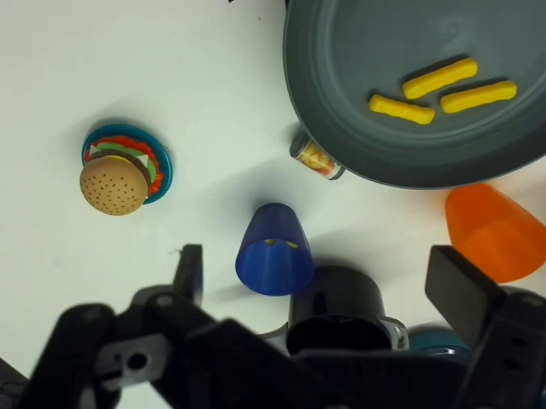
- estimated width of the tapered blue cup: 2.8 inches
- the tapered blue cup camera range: 17.4 inches
